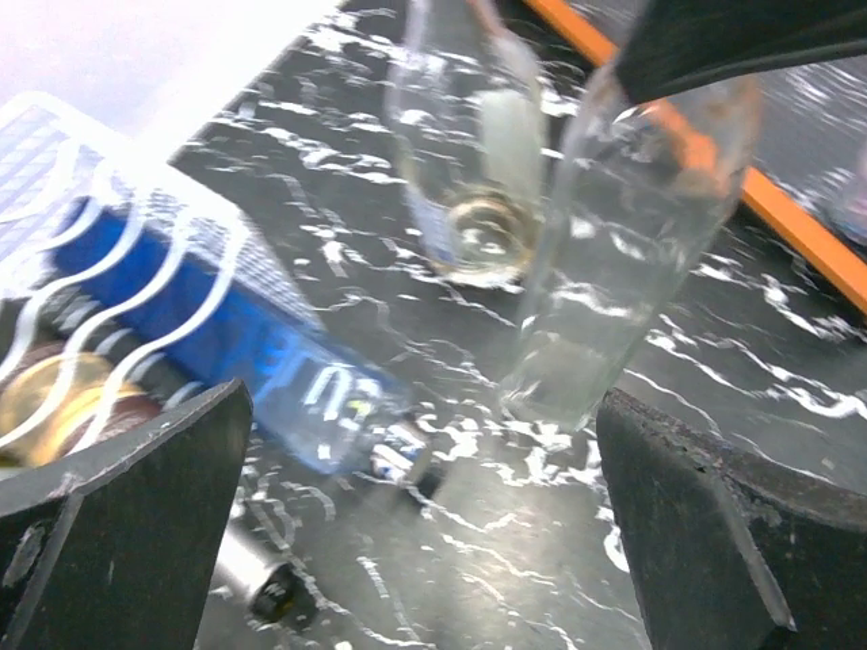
Q: What is the depth gap between the gripper fingertips and the blue bottle, along the approach direction only? Tell me briefly.
A: Estimated 9.5cm.
Q: Do we move right or left to line up with the blue bottle? Tell me briefly.
A: The blue bottle? left.
